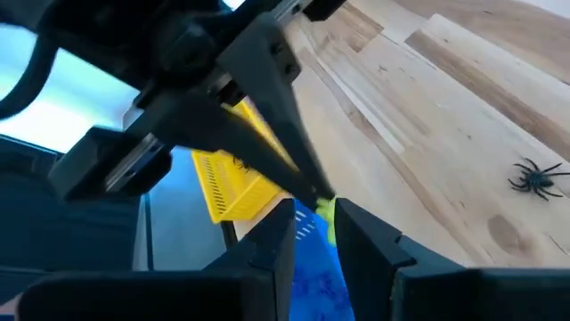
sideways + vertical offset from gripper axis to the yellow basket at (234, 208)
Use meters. 0.08 left, then 0.11 down
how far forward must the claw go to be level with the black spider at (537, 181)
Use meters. 0.10
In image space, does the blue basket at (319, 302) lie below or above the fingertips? Below
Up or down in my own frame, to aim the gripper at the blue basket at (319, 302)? down
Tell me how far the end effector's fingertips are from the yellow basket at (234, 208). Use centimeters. 24
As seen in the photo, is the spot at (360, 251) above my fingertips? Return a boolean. False
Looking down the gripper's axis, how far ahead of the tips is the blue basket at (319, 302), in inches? 5
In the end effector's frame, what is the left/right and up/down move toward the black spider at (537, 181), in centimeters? 17 right, then 3 down
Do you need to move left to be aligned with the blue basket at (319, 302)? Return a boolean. False
